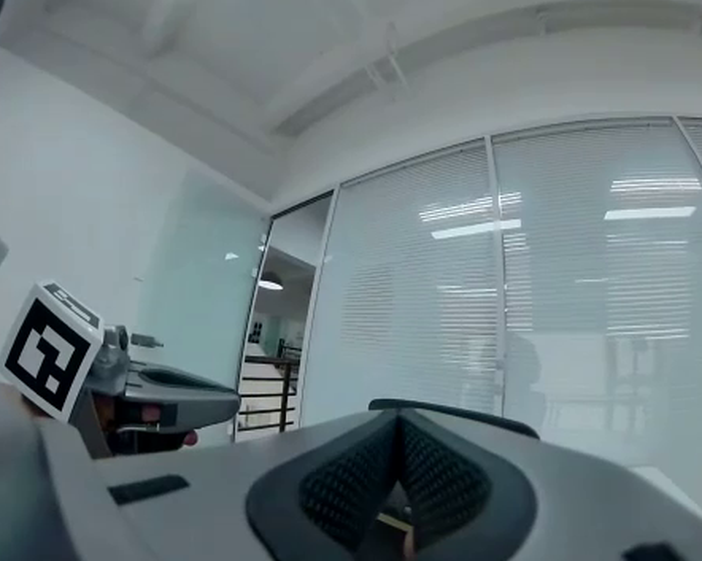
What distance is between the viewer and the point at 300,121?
2.454 m

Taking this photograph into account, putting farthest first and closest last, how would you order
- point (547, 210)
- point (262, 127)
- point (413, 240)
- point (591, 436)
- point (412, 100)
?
point (262, 127)
point (412, 100)
point (413, 240)
point (547, 210)
point (591, 436)

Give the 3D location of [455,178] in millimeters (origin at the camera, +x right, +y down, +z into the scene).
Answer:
(544, -560, 1164)

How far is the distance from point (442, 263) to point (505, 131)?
828mm

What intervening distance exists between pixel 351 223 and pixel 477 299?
953 mm

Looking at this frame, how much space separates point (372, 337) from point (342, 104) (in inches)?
92.69

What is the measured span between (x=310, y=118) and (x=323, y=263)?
1855 mm

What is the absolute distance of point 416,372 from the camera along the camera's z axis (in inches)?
38.47

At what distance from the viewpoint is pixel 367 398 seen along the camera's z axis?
1091 millimetres

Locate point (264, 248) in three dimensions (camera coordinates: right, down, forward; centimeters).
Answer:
(-82.6, -30.4, 227.4)

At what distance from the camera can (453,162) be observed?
3.951 ft

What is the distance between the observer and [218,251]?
1972 millimetres

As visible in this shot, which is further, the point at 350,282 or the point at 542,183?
the point at 350,282

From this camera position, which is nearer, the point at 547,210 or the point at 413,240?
the point at 547,210

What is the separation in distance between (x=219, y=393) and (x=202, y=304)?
75.89 inches

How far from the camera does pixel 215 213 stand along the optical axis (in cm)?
198.6

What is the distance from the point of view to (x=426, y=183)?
1.281 meters

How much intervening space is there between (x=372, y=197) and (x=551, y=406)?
1466 mm

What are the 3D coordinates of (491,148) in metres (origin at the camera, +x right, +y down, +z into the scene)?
(0.723, -0.726, 1.061)

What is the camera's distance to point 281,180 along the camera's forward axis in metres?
2.504

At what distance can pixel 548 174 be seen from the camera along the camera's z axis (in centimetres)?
83.3

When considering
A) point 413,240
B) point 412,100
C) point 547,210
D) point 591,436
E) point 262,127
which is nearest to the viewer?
point 591,436

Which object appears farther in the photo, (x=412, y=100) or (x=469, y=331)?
(x=412, y=100)
